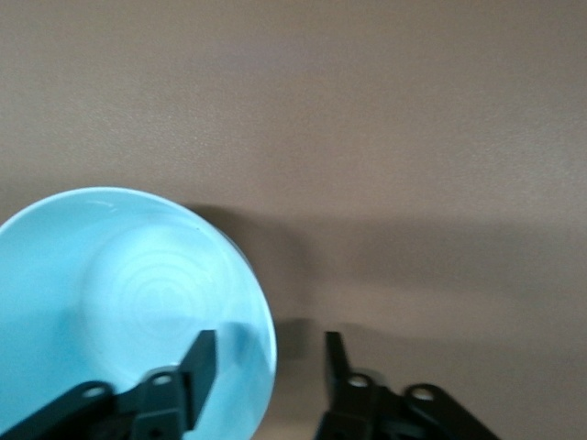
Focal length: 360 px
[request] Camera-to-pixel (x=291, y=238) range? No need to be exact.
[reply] 17 cm
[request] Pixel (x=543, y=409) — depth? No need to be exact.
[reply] 17 cm
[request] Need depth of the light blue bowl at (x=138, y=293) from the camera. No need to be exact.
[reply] 17 cm
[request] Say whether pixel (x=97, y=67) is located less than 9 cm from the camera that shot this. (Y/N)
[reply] N
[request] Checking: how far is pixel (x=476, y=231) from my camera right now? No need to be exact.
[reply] 17 cm
